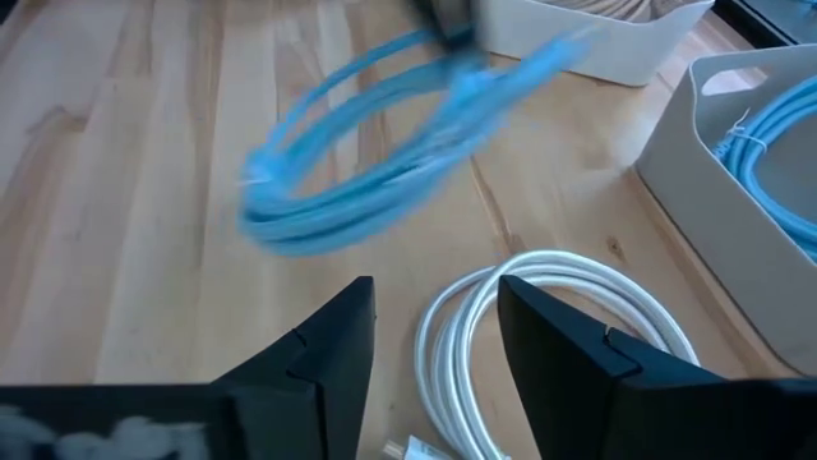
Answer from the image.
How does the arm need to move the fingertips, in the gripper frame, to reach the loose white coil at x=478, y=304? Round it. 0.03 m right, 0.07 m down and 0.11 m forward
